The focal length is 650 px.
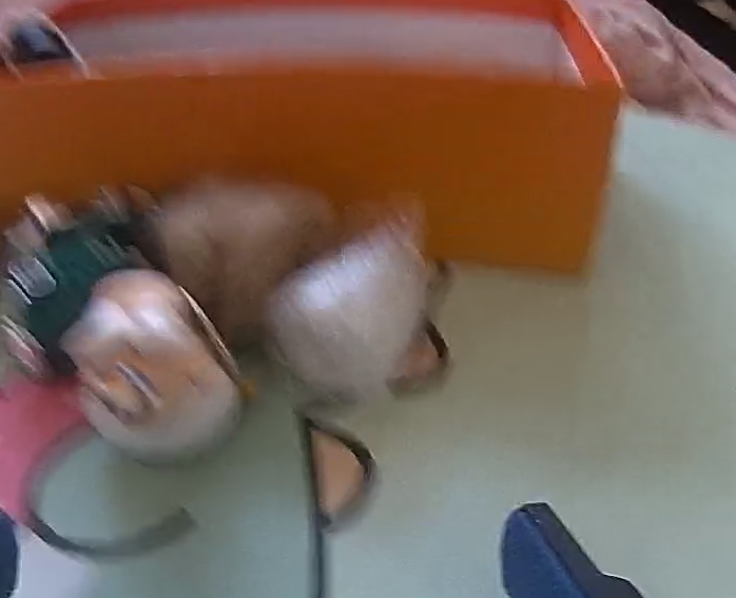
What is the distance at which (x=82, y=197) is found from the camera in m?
0.21

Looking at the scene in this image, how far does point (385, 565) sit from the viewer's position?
12.9cm

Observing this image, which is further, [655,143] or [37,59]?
[655,143]

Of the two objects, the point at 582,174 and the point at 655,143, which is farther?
the point at 655,143

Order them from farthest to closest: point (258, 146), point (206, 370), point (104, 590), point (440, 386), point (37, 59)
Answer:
point (37, 59), point (258, 146), point (440, 386), point (206, 370), point (104, 590)

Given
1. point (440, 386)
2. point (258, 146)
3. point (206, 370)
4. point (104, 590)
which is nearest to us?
point (104, 590)

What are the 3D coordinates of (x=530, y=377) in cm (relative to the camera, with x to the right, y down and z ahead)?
(4.5, 2.1, 17.2)

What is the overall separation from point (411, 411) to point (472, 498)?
0.03 m

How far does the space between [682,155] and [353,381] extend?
22.0cm

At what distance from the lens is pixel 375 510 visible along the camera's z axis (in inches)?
5.48

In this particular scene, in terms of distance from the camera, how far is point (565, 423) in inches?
6.28

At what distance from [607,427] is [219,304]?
105 millimetres

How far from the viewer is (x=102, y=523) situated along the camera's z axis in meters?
0.13

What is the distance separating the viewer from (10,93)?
18.4 cm

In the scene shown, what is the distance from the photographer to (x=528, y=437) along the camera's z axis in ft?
0.51

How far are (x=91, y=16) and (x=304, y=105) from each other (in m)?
0.18

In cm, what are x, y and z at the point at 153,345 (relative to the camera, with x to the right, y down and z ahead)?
(-4.5, 1.0, 13.2)

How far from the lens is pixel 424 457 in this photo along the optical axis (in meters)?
0.15

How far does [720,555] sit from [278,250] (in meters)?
0.13

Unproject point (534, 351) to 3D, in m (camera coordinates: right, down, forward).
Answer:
(0.047, 0.014, 0.180)

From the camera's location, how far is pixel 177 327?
0.445 feet

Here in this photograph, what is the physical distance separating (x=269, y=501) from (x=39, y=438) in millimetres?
65

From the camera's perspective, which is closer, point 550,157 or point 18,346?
point 18,346
